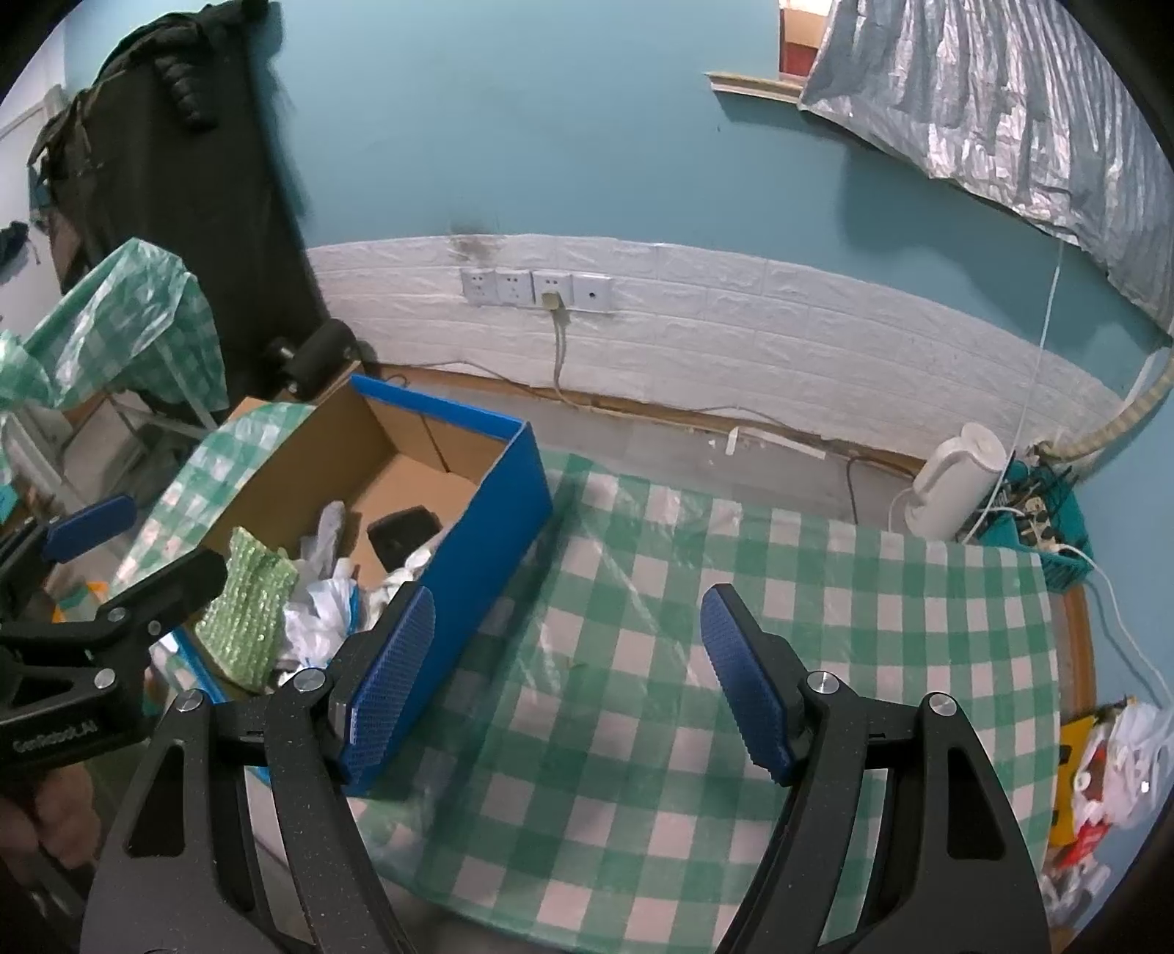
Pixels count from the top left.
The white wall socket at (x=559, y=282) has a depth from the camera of 85.2 centimeters.
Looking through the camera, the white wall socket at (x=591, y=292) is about 84.8 centimeters away.
